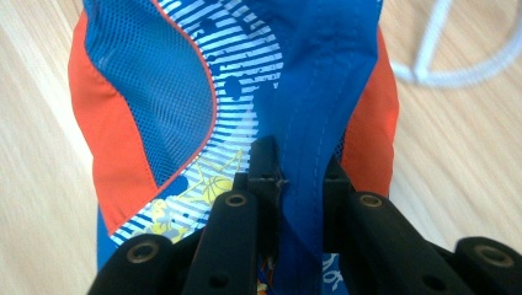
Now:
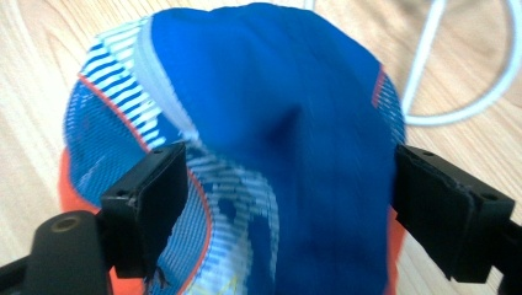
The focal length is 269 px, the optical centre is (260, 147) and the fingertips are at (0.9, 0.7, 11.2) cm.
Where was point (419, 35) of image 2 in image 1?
[434, 0]
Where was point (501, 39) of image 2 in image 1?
[512, 6]
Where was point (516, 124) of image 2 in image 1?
out of view
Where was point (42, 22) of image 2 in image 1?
out of view
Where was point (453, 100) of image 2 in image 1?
[463, 58]
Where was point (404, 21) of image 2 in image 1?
out of view
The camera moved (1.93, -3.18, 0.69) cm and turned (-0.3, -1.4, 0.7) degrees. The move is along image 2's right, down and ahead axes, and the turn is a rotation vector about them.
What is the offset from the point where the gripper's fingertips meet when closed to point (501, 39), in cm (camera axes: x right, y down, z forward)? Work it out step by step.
In image 1: (512, 6)
Lens distortion: small
With the camera's turn undone = (512, 6) rotated by (0.3, 1.4, -0.7) degrees = (524, -2)
Shift in y = -2 − 39 = -41 px
Pixels from centre = -2 − 147 = -149 px
Depth = (focal length × move down − pixels from centre × move ahead) ÷ shift = (269 × (-3.18) − (-149) × 0.69) ÷ (-41) = (-855.42 − (-102.81)) ÷ (-41) = -752.61 ÷ (-41) = 18.4 cm
Right of the camera ≈ 16.7 cm
Down from the camera ≈ -7.4 cm
Offset = (right, down, depth) − fingertips = (16.7, -7.4, 18.4) − (0.9, 0.7, 11.2) = (15.8, -8.1, 7.2) cm
Between the fingers? no
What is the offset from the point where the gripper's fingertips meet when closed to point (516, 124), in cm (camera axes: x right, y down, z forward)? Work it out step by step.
In image 1: out of view, so can't triangulate
Depth by eye ≈ 16.7 cm
Right of the camera ≈ 16.1 cm
Down from the camera ≈ -1.4 cm
Offset = (right, down, depth) − fingertips = (16.1, -1.4, 16.7) − (0.9, 0.7, 11.2) = (15.2, -2.1, 5.5) cm
Between the fingers? no
